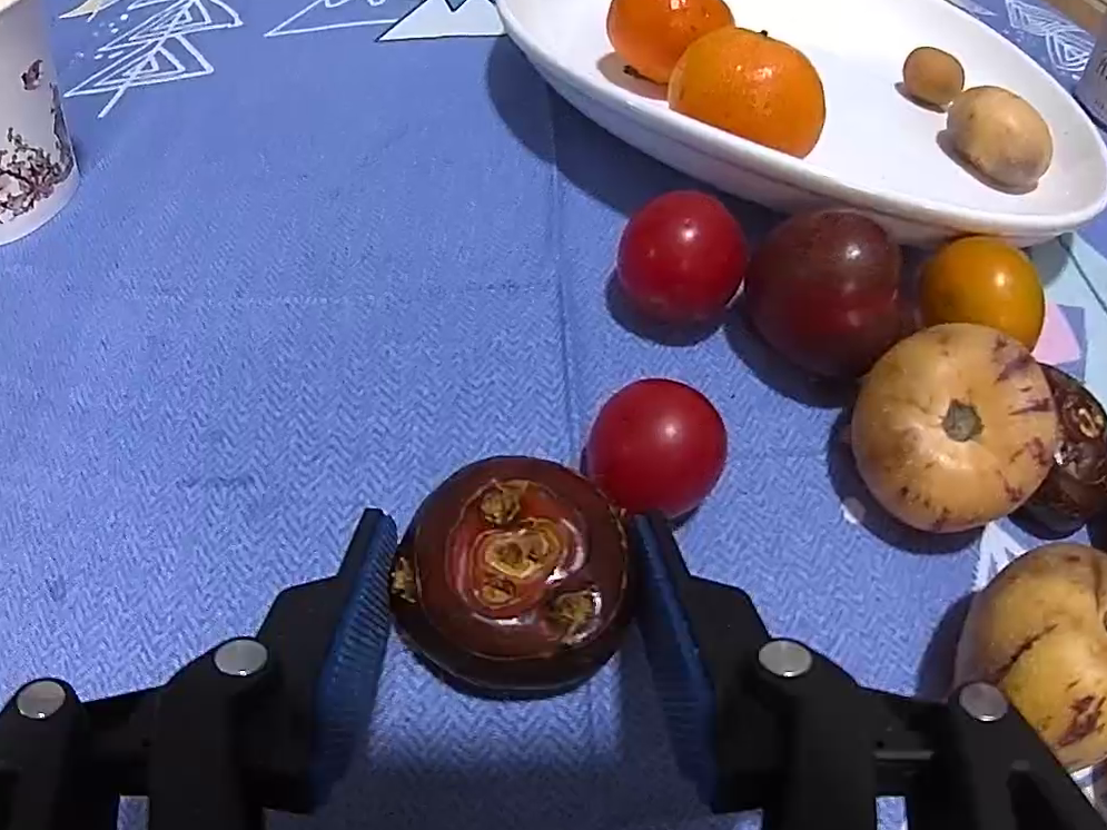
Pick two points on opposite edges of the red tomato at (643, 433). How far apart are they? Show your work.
True size: about 2.6 cm
Endpoints: (609, 399), (705, 495)
Apparent size = sqrt((705 - 609)^2 + (495 - 399)^2) = 136 px
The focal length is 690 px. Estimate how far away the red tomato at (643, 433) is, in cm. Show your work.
Depth = focal length * true size / apparent size = 690 * 2.6 / 136 = 13.2 cm
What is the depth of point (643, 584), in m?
0.10
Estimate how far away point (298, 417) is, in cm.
14.9
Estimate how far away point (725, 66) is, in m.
0.17
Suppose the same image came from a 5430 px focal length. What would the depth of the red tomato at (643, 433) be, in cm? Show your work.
Depth = focal length * true size / apparent size = 5430 * 2.6 / 136 = 103.8 cm
